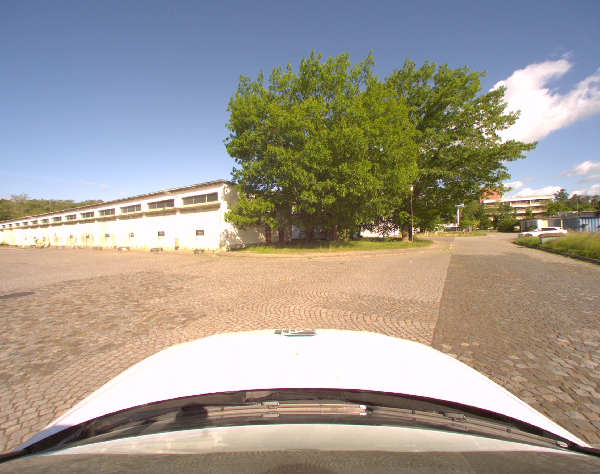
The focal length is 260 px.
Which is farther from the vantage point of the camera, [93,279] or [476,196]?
[476,196]

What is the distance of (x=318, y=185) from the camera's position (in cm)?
1527

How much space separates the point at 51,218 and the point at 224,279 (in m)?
51.6

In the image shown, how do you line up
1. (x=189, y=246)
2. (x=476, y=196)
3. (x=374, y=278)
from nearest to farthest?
(x=374, y=278)
(x=189, y=246)
(x=476, y=196)

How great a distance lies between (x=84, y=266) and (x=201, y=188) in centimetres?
1057

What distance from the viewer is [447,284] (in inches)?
288

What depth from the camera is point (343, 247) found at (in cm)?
1940

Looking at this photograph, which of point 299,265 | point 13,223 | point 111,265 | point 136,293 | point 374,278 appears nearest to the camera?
point 136,293

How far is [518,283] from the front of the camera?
7317 mm

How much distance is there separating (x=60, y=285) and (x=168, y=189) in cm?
1736

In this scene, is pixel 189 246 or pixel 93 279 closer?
pixel 93 279

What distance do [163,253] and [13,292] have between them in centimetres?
1291

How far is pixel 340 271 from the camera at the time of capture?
10142mm

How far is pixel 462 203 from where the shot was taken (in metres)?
27.1

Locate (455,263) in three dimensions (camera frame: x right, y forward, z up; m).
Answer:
(7.14, 12.10, -1.17)

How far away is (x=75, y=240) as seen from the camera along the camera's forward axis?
120 ft

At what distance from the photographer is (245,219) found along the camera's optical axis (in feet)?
56.4

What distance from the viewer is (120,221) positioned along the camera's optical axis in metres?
29.5

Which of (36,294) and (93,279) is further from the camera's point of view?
(93,279)

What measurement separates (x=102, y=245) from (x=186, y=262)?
25.8 meters

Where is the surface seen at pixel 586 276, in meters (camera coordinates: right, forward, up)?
(8.88, 8.33, -1.22)

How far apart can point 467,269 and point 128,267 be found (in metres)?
14.8

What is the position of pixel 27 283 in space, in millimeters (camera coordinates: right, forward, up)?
(-9178, 8423, -1532)
